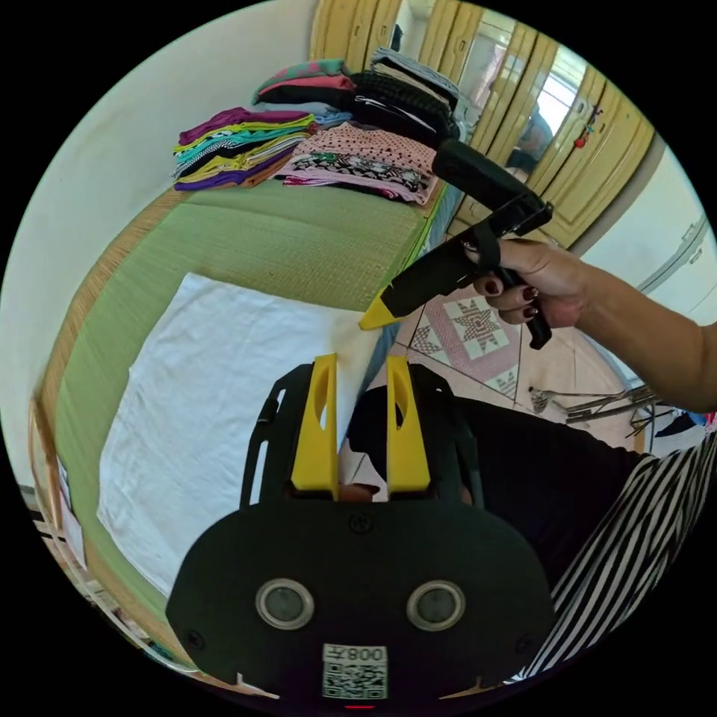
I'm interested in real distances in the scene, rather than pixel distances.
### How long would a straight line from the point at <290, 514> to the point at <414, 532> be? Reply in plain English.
The distance of the point at <290, 514> from the point at <414, 532> is about 34 millimeters.

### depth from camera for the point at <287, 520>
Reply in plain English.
In camera coordinates, the point at <287, 520> has a depth of 47 millimeters.

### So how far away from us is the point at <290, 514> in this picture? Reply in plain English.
The depth of the point at <290, 514> is 48 millimeters.

